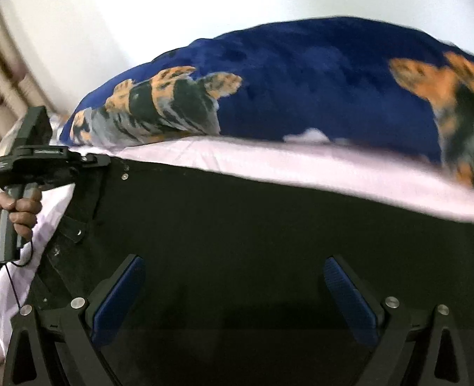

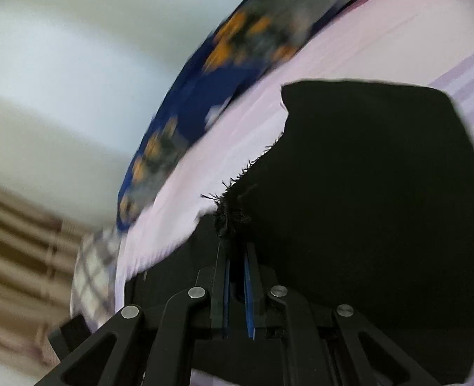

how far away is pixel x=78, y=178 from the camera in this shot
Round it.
approx. 73 centimetres
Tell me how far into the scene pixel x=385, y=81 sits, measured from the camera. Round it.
approx. 17 centimetres
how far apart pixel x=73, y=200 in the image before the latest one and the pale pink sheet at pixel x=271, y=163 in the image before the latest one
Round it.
approx. 27 centimetres
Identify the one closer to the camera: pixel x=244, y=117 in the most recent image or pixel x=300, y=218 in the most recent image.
pixel x=300, y=218 in the most recent image
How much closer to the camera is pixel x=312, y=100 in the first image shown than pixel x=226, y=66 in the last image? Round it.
18 centimetres
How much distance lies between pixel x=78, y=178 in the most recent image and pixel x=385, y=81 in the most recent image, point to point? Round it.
approx. 100 centimetres
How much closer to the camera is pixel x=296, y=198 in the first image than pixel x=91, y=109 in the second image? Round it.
34 centimetres
